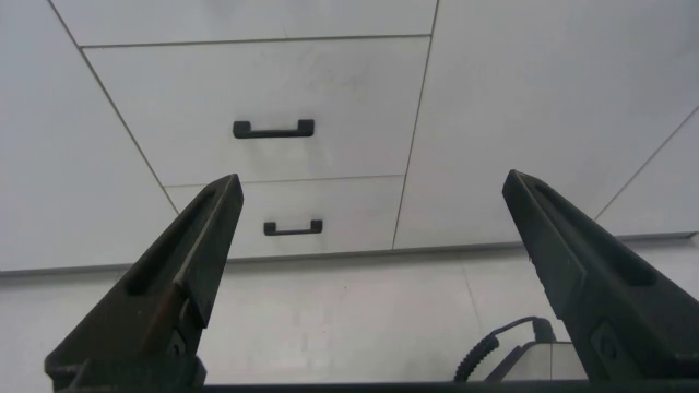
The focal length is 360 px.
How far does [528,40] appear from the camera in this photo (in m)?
0.412

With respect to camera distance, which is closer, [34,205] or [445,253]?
[34,205]

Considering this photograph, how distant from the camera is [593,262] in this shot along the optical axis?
0.277 feet

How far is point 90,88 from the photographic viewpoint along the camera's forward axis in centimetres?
41.5

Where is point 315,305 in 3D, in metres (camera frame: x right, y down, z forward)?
(-0.071, 0.223, 0.782)

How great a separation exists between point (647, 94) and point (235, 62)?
0.541 m

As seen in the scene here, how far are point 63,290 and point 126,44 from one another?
2.205 ft

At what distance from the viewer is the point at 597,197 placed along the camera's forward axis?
0.666 meters

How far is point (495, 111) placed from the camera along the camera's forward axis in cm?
48.7

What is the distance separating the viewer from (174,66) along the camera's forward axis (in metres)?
0.402

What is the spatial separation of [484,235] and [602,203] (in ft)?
0.735

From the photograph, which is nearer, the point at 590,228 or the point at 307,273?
the point at 590,228

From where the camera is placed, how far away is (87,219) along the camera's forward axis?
59.3cm

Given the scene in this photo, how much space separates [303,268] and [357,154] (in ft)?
1.290

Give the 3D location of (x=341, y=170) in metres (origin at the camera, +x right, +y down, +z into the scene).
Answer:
(-0.010, -0.048, 0.553)

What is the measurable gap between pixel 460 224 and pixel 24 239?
30.73 inches

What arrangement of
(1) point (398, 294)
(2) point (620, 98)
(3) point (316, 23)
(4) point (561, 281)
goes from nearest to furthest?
(4) point (561, 281)
(3) point (316, 23)
(2) point (620, 98)
(1) point (398, 294)

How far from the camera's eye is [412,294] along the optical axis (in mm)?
797

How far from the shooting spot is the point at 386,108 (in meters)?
0.469

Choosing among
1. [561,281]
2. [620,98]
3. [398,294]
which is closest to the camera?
[561,281]

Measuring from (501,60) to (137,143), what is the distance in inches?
18.91

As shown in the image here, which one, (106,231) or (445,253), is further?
(445,253)

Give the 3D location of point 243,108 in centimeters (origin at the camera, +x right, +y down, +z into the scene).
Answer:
(-13.2, -11.8, 45.2)
